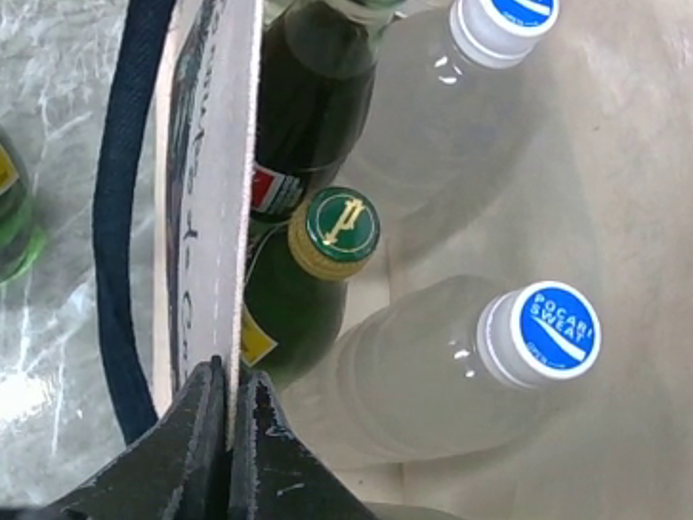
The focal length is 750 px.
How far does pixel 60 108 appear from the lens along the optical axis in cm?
41.1

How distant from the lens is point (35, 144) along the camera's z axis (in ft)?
1.31

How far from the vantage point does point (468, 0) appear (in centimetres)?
25.8

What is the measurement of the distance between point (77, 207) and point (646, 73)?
28.2 centimetres

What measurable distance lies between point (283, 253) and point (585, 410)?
125 mm

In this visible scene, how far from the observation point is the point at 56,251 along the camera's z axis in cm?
38.7

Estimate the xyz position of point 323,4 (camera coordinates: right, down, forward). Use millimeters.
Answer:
(-7, -73, 219)

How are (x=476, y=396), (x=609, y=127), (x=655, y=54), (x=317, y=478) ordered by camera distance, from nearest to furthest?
(x=317, y=478)
(x=476, y=396)
(x=655, y=54)
(x=609, y=127)

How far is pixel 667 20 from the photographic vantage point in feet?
0.85

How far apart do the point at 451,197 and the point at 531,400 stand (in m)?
0.15

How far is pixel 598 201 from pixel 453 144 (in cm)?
5.9

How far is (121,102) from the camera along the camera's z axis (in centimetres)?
27.3

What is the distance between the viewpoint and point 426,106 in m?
0.29

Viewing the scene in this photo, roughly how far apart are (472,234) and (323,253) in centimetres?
15.4

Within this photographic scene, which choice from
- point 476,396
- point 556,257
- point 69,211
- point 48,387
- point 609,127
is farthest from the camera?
point 69,211

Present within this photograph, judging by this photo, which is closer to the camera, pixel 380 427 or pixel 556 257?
pixel 380 427

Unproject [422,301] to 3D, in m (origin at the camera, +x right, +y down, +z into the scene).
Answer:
(0.027, 0.015, 0.272)

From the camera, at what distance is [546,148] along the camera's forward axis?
314mm

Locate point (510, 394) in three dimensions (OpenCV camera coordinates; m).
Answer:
(0.050, 0.042, 0.236)

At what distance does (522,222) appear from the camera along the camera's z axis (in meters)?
0.33

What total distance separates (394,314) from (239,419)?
16.9 cm

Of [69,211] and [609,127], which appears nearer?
[609,127]
